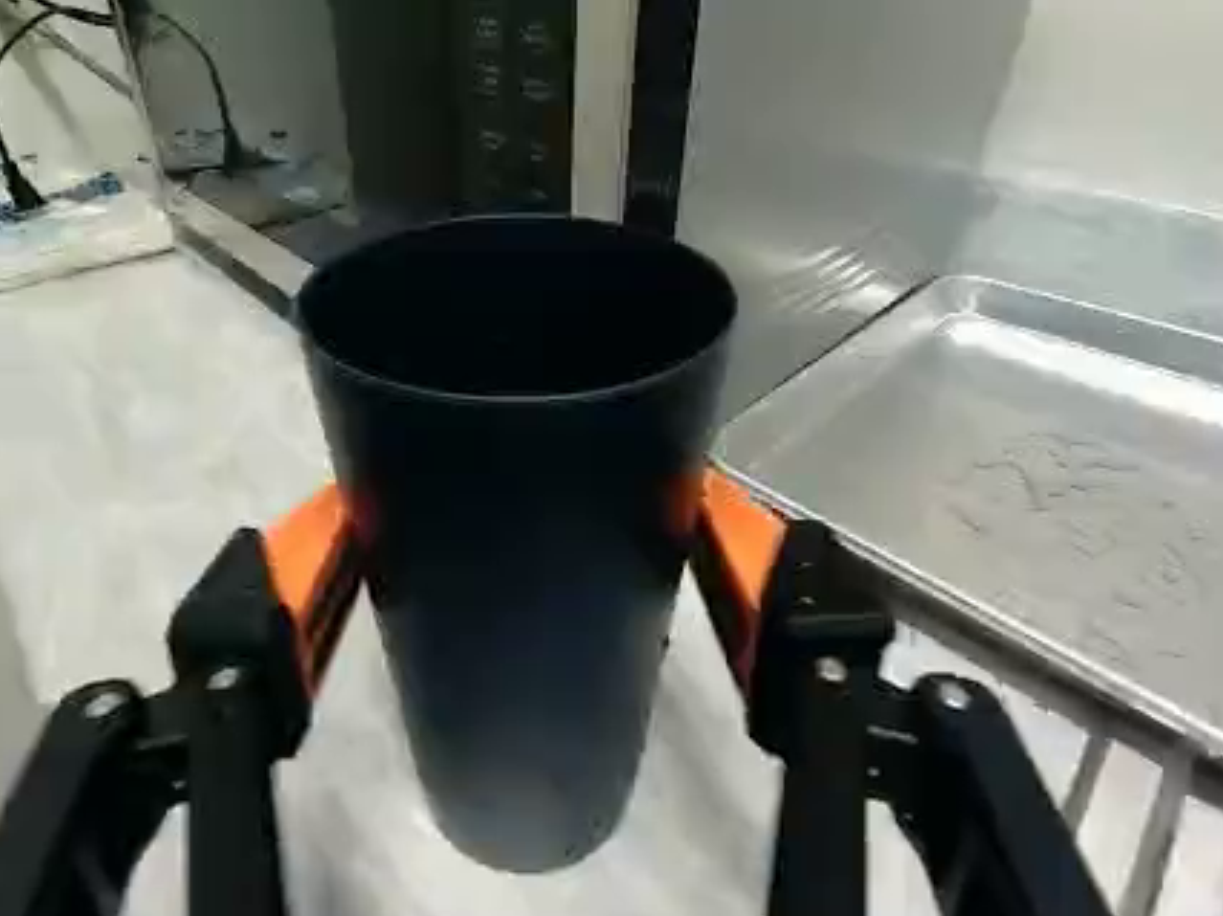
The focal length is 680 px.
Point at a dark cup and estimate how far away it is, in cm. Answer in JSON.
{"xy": [512, 366], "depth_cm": 18.7}
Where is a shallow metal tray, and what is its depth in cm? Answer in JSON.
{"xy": [1164, 509], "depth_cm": 31.5}
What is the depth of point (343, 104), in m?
0.315
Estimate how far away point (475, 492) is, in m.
0.111
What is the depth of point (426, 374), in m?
0.177
